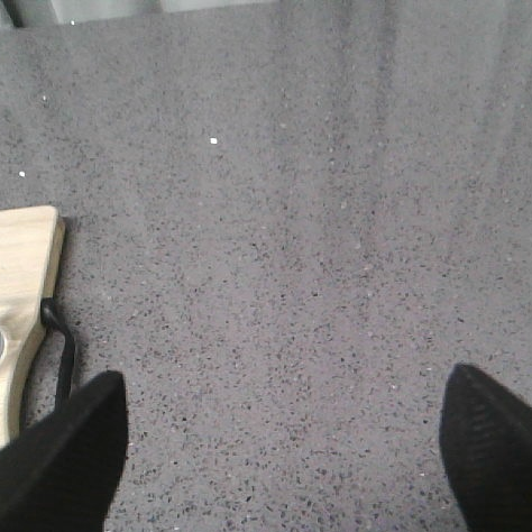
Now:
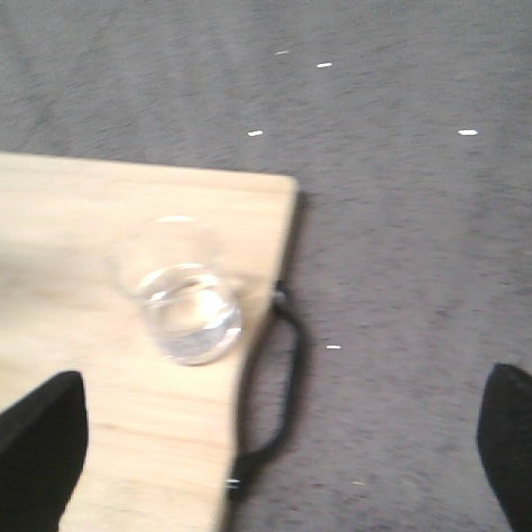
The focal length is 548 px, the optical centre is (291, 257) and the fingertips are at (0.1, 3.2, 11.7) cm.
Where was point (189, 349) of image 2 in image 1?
out of view
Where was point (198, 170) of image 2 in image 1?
out of view
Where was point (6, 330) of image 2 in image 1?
out of view
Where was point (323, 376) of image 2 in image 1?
[97, 368]
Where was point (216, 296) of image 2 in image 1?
out of view
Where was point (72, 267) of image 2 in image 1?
out of view
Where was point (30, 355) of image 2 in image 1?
out of view
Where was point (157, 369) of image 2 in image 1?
out of view
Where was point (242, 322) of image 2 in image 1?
[10, 342]
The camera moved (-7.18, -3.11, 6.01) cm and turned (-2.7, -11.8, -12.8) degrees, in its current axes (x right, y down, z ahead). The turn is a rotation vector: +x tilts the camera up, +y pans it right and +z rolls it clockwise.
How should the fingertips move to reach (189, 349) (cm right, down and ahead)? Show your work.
Same point in image 1: out of view, so can't triangulate
Depth by eye ≈ 27.0 cm
Right of the camera = (x − centre x) × depth ÷ focal length = (189 − 291) × 27.0 ÷ 548 = -5.0 cm
Down from the camera = (y − centre y) × depth ÷ focal length = (349 − 257) × 27.0 ÷ 548 = 4.5 cm
From the fingertips = (right, down, depth) − fingertips = (-5.0, 4.5, 27.0) − (0.1, 3.2, 11.7) = (-5.1, 1.3, 15.3) cm
Would the fingertips close on that exact spot? no
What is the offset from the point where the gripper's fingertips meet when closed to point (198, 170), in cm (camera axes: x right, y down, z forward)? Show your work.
Same point in image 1: out of view, so can't triangulate
Depth by eye ≈ 36.2 cm
Right of the camera = (x − centre x) × depth ÷ focal length = (198 − 291) × 36.2 ÷ 548 = -6.1 cm
Down from the camera = (y − centre y) × depth ÷ focal length = (170 − 257) × 36.2 ÷ 548 = -5.7 cm
From the fingertips = (right, down, depth) − fingertips = (-6.1, -5.7, 36.2) − (0.1, 3.2, 11.7) = (-6.2, -8.9, 24.5) cm
Would the fingertips close on that exact spot? no
